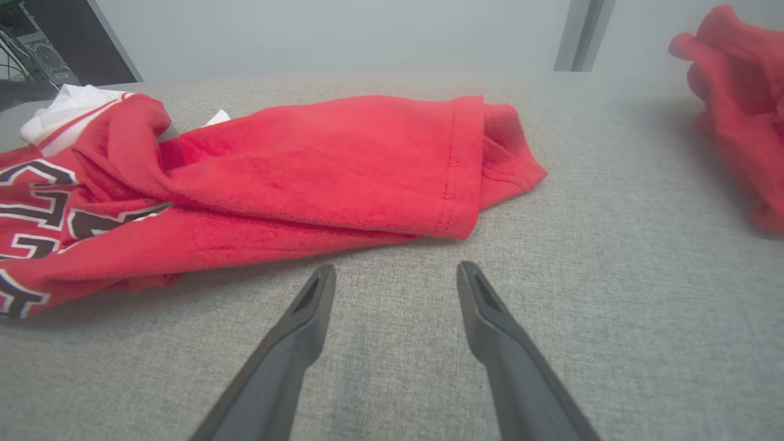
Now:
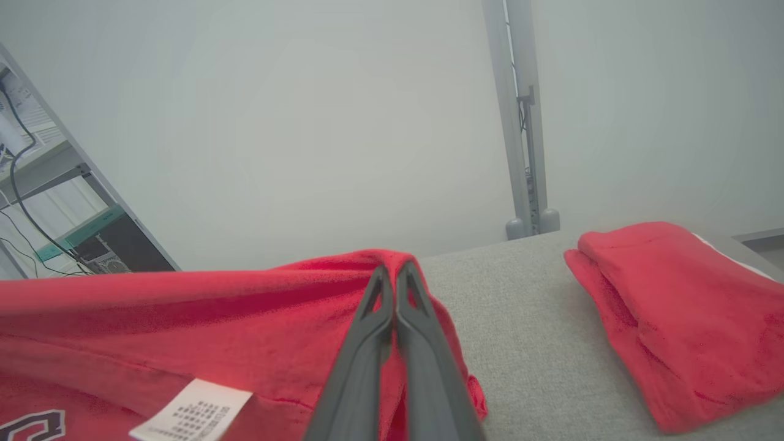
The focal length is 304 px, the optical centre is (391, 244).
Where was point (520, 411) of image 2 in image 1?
[584, 190]
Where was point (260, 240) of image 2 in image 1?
[232, 32]
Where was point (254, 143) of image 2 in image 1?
out of view
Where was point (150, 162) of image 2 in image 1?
out of view
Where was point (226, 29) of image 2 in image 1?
out of view
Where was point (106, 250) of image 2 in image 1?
[34, 28]
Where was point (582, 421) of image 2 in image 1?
[664, 208]
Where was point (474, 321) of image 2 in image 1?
[524, 113]
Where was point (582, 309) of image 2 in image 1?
[661, 122]
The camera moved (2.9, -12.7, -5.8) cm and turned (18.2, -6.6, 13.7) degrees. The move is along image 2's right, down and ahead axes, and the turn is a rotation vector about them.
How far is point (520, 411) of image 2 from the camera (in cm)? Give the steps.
Match in image 1: (584, 190)
Lens distortion: small
Without the rotation = (584, 190) rotated by (-18.2, 6.6, -13.7) degrees = (622, 235)
Shift in y = 235 - 411 = -176 px
Pixels from centre = 235 - 244 = -9 px
Depth = (focal length * move down - pixels from centre * move ahead) / shift = (304 * (-12.7) - (-9) * (-5.8)) / (-176) = (-3860.8 - 52.2) / (-176) = -3913 / (-176) = 22.2 cm
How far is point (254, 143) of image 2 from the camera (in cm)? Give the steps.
Match in image 1: out of view, so can't triangulate
Depth by eye ~ 64.7 cm
